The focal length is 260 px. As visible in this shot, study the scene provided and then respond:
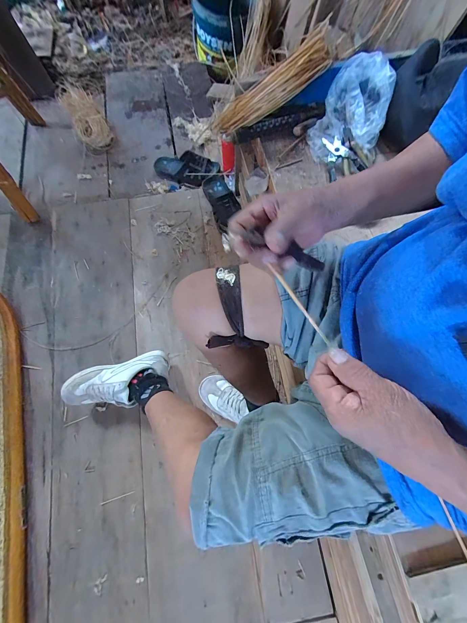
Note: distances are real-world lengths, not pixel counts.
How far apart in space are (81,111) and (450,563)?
4.887 ft

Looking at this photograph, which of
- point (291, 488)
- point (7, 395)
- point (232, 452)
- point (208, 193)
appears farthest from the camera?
point (208, 193)

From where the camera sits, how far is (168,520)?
0.62 meters

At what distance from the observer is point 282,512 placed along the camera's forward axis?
309 millimetres

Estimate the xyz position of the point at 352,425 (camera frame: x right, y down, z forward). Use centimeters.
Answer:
(9.5, 9.1, 21.2)

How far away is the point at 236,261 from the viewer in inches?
33.79

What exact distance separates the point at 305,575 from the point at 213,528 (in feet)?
1.62

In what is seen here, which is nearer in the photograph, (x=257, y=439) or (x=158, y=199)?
(x=257, y=439)

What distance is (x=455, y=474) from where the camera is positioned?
18.3 centimetres

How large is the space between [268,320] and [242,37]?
1374 mm

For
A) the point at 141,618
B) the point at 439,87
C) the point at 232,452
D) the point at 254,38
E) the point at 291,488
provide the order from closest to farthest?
the point at 291,488 → the point at 232,452 → the point at 439,87 → the point at 141,618 → the point at 254,38

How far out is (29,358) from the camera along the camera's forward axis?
74.6cm

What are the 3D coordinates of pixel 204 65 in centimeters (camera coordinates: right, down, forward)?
(-13.3, -113.1, 121.3)

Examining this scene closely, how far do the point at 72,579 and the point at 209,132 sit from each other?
4.619ft

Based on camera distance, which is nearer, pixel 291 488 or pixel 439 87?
pixel 291 488

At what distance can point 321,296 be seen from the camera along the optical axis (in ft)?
1.19

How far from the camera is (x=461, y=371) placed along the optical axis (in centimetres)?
21.1

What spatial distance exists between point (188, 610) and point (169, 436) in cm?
44.6

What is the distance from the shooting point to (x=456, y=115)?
0.28 meters

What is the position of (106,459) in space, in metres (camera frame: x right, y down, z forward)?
(-0.319, 0.373, 0.666)

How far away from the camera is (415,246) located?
261 mm

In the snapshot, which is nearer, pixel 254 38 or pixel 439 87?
pixel 439 87

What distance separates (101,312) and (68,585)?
0.64 meters
